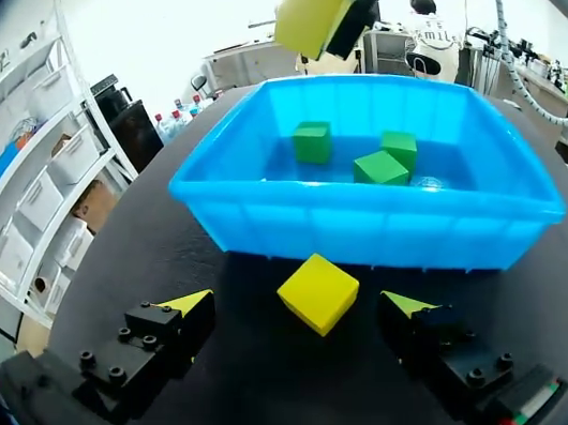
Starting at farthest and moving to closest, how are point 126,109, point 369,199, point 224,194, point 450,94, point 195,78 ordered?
point 195,78 → point 126,109 → point 450,94 → point 224,194 → point 369,199

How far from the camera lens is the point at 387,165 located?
0.143m

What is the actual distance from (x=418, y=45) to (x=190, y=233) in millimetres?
1814

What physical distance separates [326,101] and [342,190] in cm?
16.1

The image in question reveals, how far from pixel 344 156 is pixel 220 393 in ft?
0.717

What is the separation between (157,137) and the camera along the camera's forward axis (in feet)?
4.510

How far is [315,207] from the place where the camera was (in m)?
0.096

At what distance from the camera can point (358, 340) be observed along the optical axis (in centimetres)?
10.8

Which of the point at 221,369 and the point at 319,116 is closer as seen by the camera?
the point at 221,369

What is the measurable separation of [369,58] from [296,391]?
246.3 centimetres

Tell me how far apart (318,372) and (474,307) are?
107 mm

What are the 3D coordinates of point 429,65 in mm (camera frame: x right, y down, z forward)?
(987, -1024, 1069)

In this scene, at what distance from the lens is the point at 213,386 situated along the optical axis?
0.336 feet

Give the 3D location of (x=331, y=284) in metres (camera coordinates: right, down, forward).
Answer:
(0.023, 0.036, 0.106)

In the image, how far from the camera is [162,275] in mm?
167

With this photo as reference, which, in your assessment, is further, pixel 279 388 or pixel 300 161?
pixel 300 161

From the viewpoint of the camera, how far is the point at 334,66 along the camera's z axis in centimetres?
121.5

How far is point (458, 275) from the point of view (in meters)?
0.114

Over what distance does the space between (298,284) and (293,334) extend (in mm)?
37

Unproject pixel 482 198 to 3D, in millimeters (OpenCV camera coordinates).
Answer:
(82, -6, 66)

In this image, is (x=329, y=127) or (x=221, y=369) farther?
(x=329, y=127)

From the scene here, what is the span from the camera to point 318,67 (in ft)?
4.038

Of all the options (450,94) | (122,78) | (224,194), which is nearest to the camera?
(224,194)
